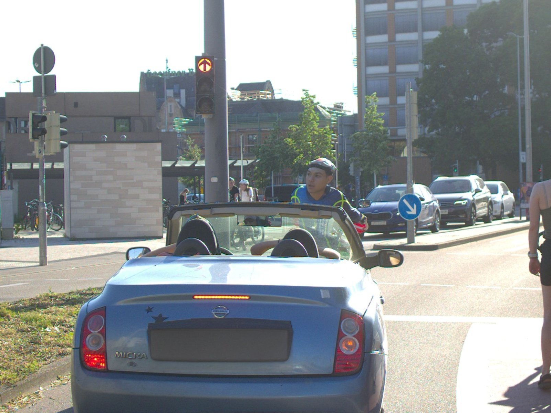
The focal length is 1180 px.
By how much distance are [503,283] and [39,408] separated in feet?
37.4

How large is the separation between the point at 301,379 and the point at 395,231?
26549 millimetres

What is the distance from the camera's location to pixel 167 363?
5.59 m

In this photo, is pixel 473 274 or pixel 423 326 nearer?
pixel 423 326

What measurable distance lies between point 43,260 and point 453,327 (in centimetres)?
1468

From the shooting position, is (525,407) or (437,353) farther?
(437,353)

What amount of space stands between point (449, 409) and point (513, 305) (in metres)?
7.12

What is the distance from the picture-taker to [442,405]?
829 cm

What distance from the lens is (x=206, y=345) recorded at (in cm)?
580

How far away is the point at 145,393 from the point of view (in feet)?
18.9

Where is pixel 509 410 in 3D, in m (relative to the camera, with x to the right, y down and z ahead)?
(1.59, 1.38, 8.09)

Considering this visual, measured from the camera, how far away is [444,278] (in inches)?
747

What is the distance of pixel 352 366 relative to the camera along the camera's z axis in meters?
5.75

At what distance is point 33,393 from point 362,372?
3289 mm

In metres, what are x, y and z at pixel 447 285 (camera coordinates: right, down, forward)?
(2.57, 1.18, 17.72)

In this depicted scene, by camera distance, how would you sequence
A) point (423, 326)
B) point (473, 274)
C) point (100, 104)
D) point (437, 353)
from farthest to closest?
point (100, 104)
point (473, 274)
point (423, 326)
point (437, 353)

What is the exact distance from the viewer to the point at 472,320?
43.9 ft

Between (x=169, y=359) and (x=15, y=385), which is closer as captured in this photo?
(x=169, y=359)

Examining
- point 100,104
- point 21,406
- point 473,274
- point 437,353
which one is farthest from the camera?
point 100,104

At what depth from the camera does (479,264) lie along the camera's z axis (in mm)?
22060

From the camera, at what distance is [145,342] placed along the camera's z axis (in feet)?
19.2

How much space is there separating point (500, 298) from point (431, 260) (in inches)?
280

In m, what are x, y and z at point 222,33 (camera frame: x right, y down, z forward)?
(-0.74, -2.39, 16.41)
